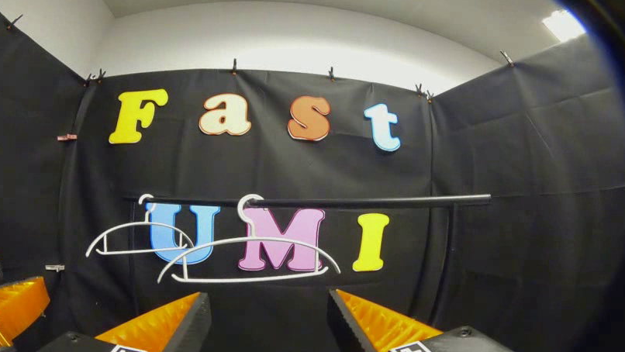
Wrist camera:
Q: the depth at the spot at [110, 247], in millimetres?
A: I'd say 795 millimetres.
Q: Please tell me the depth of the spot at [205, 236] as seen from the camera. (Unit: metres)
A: It's 0.902 metres away.
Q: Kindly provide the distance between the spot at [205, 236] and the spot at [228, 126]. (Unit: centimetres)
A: Just about 54.6 centimetres.
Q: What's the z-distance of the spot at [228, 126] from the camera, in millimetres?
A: 1027 millimetres or so.
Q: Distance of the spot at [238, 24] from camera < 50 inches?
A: No
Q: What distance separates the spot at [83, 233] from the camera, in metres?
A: Around 0.740 metres.
